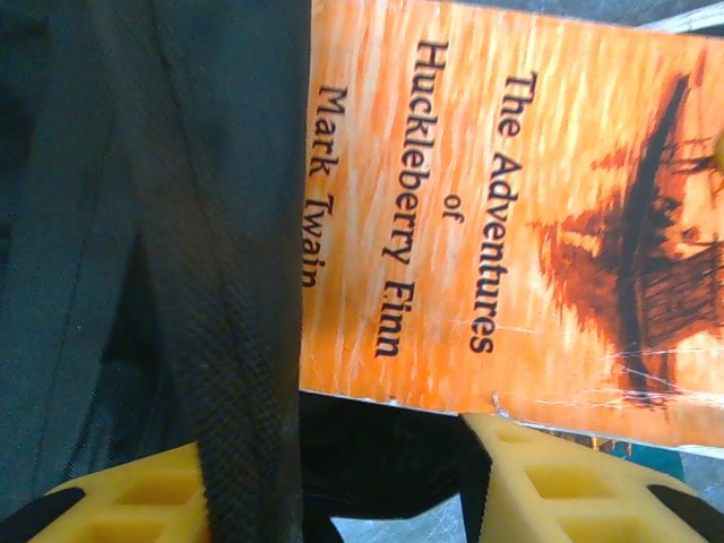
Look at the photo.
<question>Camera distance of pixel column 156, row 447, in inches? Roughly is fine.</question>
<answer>7 in</answer>
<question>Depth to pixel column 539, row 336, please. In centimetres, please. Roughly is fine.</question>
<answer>12 cm</answer>
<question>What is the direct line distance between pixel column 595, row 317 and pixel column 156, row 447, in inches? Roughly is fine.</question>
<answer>7 in</answer>
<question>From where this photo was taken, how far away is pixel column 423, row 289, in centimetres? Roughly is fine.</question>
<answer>12 cm</answer>
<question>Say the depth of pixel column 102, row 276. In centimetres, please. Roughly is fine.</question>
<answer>17 cm</answer>
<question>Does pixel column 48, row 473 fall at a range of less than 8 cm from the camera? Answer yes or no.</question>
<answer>no</answer>
